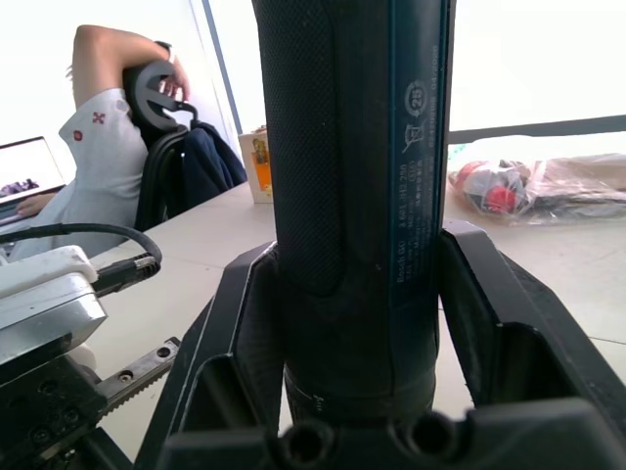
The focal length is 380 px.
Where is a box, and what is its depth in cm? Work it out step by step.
Location: (255, 152)
Opposite edges: (252, 133), (261, 202)
Apparent size = √((261 − 252)² + (202 − 133)²) = 70 px
Real size ≈ 12.3 cm
Depth = focal length × real size ÷ apparent size = 380 × 12.3 ÷ 70 = 66.8 cm
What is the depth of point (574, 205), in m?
0.434
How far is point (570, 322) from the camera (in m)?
0.061
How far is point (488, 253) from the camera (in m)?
0.070
